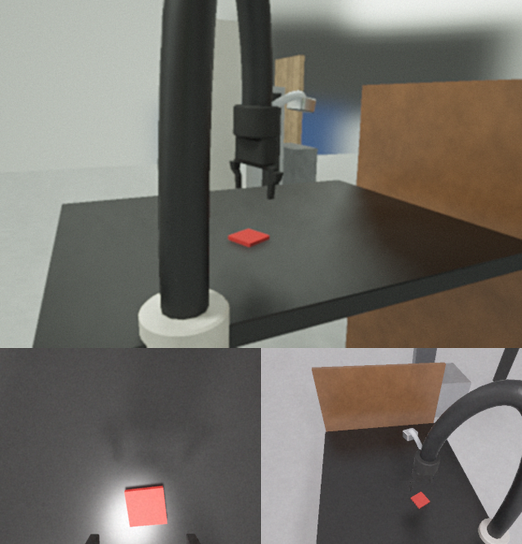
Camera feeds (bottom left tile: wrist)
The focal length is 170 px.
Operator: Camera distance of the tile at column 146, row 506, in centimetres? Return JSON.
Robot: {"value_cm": 21.5}
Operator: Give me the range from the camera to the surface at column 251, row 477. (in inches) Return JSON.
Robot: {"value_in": 8.0}
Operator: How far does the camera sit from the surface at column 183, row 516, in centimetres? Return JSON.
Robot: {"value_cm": 21.9}
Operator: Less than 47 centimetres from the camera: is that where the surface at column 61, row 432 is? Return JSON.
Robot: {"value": true}
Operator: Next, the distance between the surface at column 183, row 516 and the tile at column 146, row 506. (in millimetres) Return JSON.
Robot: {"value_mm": 52}
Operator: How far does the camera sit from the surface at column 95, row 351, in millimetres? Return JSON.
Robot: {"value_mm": 198}
